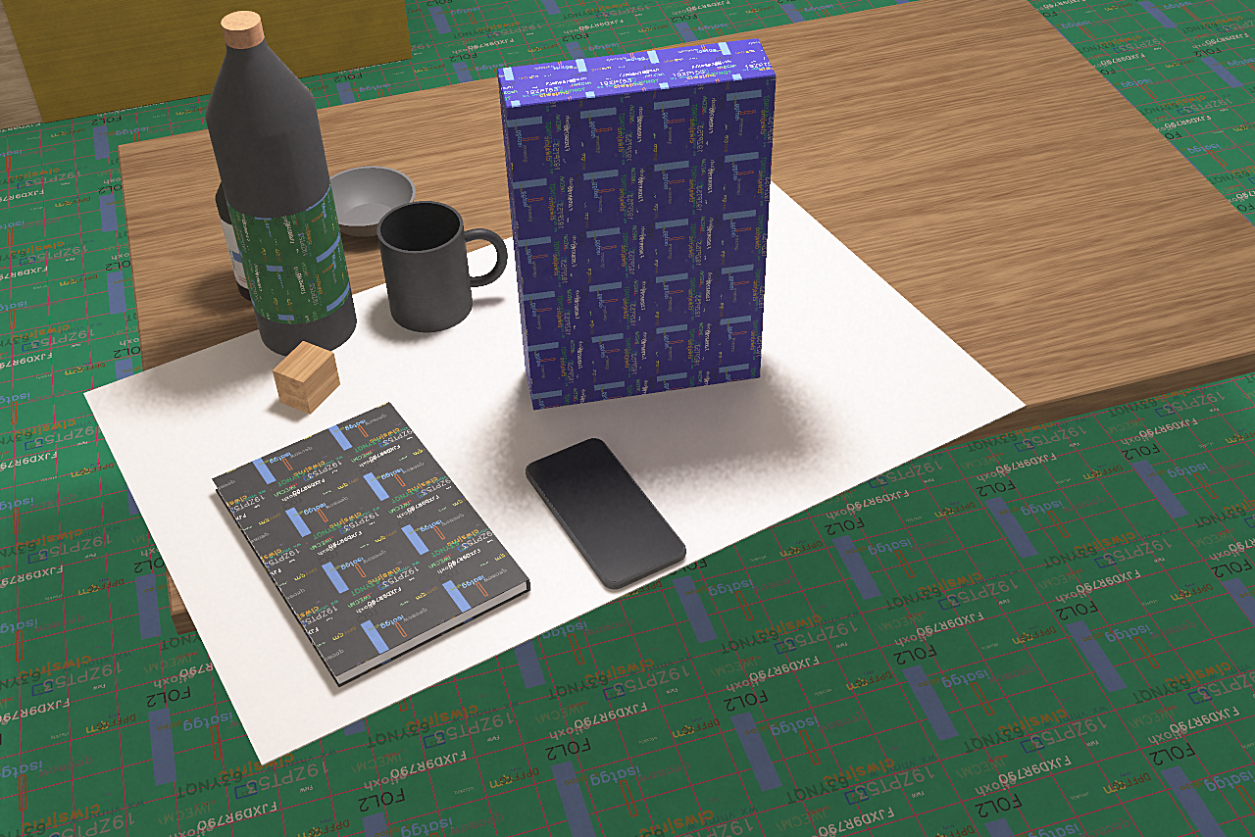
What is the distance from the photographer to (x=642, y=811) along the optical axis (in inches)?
71.19

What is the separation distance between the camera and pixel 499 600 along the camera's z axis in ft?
3.77

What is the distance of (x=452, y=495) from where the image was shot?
47.75 inches

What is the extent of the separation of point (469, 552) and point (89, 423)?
1336mm

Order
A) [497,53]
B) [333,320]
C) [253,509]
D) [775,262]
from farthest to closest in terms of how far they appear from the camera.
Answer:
[497,53]
[775,262]
[333,320]
[253,509]

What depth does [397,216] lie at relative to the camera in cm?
136.5

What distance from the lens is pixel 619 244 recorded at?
47.00 inches

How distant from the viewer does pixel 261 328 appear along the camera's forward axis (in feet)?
4.45

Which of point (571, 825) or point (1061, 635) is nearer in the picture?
point (571, 825)

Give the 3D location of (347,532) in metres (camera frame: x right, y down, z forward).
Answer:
(-0.219, 0.089, 1.187)

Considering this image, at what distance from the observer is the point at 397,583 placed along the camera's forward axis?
1.15m

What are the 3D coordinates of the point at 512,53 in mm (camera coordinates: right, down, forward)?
(-232, -735, 3050)

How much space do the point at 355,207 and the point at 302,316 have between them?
225 mm

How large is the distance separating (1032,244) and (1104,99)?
279mm

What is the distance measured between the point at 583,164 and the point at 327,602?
381 millimetres

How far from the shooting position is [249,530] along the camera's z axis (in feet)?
3.91

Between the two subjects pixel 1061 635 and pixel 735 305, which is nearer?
pixel 735 305
